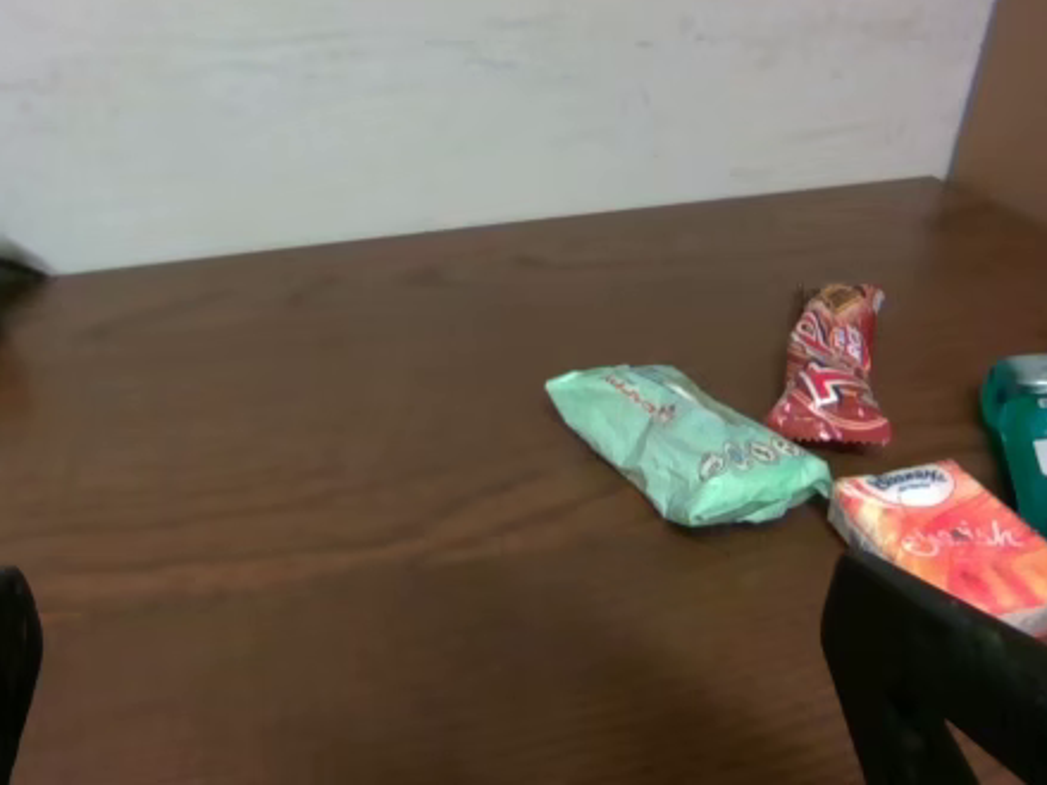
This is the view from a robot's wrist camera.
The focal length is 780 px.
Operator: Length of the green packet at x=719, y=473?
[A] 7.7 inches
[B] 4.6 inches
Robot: [B] 4.6 inches
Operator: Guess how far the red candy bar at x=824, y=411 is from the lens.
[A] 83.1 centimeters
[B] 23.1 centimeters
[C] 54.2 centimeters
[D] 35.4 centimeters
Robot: [D] 35.4 centimeters
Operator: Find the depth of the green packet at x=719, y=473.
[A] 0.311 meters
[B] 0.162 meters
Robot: [A] 0.311 meters
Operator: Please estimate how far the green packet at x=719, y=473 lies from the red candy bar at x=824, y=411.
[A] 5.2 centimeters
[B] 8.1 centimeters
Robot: [B] 8.1 centimeters
